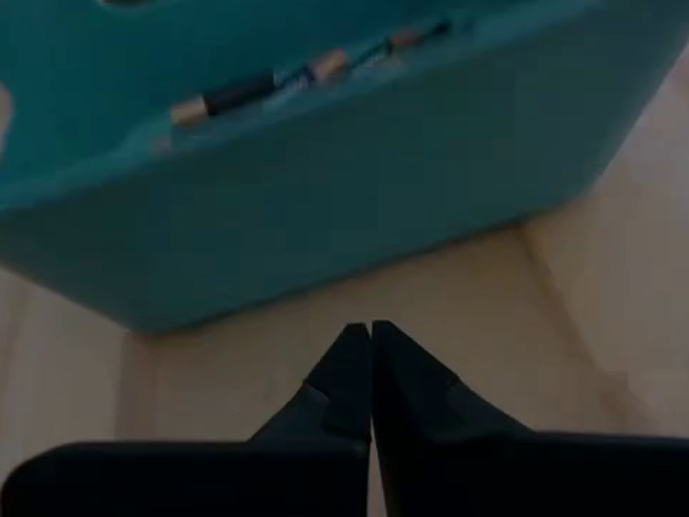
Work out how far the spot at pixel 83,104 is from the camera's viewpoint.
It's 19.1 centimeters away.

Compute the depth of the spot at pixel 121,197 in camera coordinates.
Roughly 9.6 centimeters.

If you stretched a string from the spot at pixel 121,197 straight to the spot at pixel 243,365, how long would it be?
I'd say 6.8 centimeters.

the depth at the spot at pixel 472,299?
14.2 centimeters.

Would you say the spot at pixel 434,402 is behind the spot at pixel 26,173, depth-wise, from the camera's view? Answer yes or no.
No

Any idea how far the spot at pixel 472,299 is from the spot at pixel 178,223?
Best guess: 8.7 centimeters.

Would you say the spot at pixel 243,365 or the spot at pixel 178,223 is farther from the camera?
The spot at pixel 243,365 is further.

